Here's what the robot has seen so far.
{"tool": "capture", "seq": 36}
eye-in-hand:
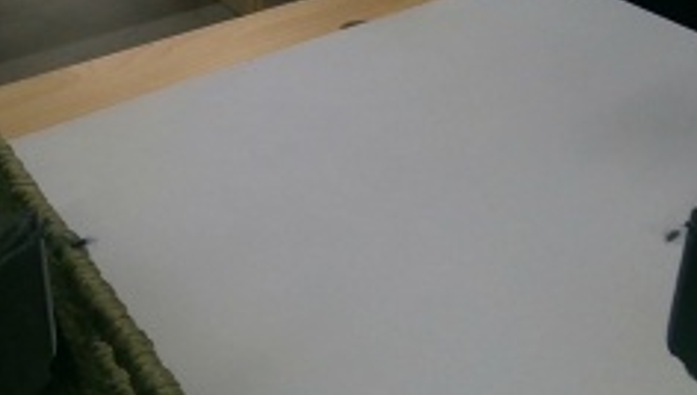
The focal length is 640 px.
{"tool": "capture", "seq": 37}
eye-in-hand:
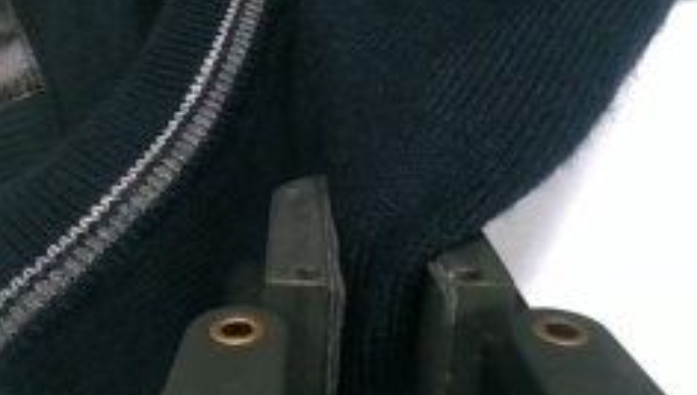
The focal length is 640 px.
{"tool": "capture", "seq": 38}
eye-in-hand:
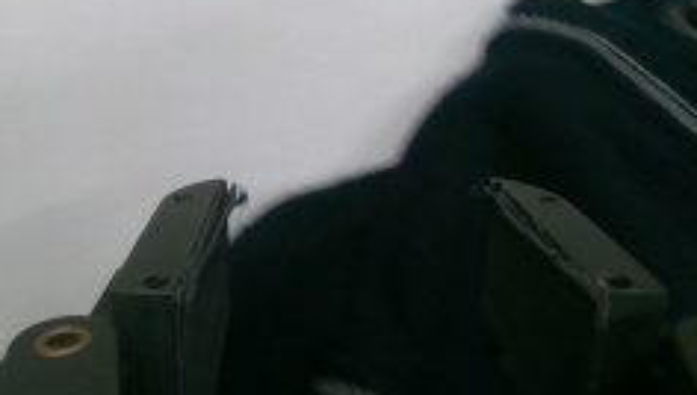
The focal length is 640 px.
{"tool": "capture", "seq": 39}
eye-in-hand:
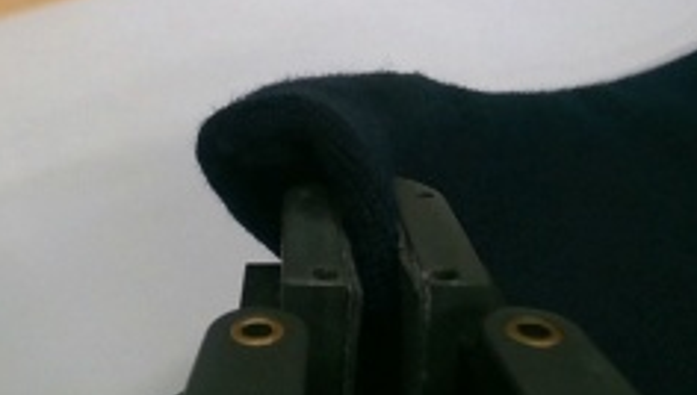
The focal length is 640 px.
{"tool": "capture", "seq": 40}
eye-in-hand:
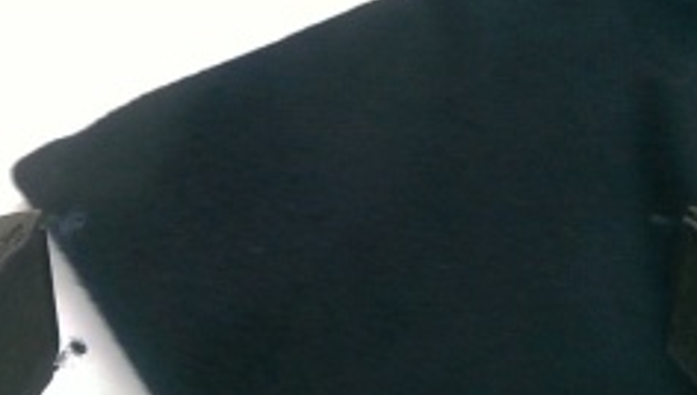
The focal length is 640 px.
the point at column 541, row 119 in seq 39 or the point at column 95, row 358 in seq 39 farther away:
point at column 541, row 119 in seq 39
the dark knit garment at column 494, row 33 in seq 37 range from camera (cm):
10
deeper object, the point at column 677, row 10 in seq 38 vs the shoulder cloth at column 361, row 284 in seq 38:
point at column 677, row 10 in seq 38
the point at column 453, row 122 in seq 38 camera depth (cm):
17
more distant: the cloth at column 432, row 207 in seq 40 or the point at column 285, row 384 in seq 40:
cloth at column 432, row 207 in seq 40
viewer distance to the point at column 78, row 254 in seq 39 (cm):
20
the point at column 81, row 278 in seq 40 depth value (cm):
17
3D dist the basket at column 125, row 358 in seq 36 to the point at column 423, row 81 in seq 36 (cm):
39
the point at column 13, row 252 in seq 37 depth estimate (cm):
10
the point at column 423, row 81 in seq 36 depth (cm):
50
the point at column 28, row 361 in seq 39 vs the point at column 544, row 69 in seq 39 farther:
point at column 544, row 69 in seq 39
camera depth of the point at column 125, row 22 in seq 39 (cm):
26
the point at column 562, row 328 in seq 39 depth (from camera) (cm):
7
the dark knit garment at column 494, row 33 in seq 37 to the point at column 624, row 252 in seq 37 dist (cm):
7
